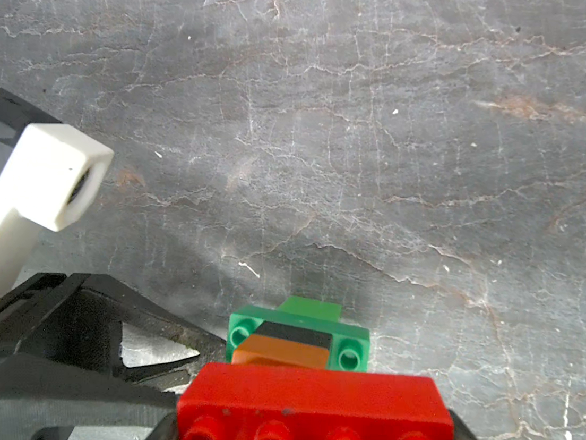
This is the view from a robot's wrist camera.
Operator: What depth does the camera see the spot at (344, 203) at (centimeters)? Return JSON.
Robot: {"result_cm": 21.1}
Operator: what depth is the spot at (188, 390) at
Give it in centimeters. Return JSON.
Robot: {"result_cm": 8.9}
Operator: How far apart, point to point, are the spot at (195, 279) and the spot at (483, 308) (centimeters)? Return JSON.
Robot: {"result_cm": 17.2}
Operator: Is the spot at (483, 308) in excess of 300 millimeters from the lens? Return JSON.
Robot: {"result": false}
